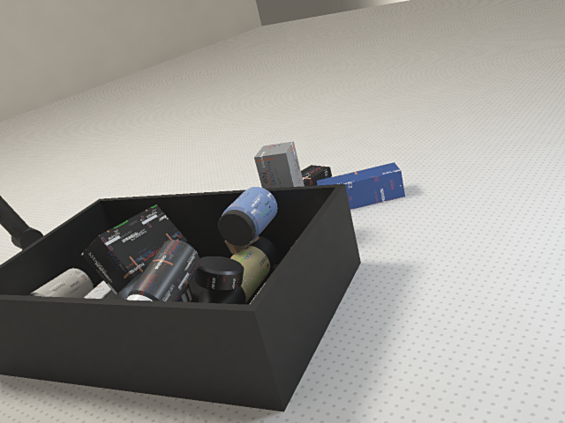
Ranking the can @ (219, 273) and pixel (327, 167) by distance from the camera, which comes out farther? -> Pixel (327, 167).
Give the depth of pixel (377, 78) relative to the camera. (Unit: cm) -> 257.3 cm.
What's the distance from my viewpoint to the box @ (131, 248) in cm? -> 98.1 cm.
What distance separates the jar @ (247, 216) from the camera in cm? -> 100.0 cm.
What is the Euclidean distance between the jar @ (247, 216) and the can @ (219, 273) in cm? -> 11.9 cm.
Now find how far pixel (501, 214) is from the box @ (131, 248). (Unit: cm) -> 73.3 cm.
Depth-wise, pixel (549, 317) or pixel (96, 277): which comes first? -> Pixel (549, 317).
